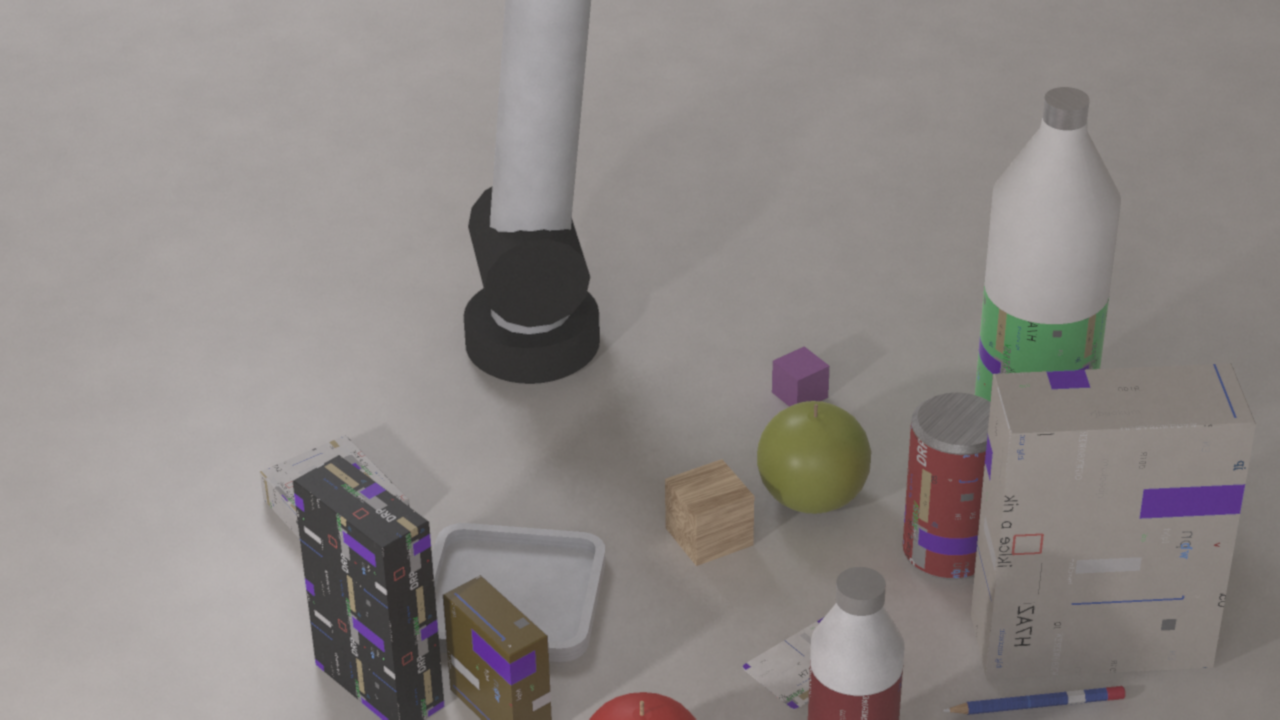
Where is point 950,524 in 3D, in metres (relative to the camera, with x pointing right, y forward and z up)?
(0.214, 1.723, -0.113)

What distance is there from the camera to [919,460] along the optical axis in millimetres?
1708

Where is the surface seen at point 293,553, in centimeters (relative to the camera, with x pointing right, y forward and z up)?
(-24.8, 179.0, -13.9)

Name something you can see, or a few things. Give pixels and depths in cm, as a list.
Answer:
- box (495, 655): 159.5 cm
- bottle (856, 654): 152.0 cm

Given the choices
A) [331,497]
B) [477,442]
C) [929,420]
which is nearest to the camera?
[331,497]

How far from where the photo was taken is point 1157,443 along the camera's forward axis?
1562 mm

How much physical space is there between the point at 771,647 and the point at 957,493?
16.5cm

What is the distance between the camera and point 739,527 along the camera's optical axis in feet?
5.817

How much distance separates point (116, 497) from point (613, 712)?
0.481 metres

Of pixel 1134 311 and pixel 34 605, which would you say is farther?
pixel 1134 311

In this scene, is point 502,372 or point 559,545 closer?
point 559,545

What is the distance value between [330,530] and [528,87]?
1.293 feet

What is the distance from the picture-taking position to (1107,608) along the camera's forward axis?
1646 mm

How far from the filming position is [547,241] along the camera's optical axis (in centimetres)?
187.2

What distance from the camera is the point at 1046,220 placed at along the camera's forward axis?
1691 mm

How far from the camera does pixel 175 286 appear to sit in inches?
80.83

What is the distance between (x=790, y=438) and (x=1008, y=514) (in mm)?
229

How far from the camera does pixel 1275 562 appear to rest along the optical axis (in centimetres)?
176.9
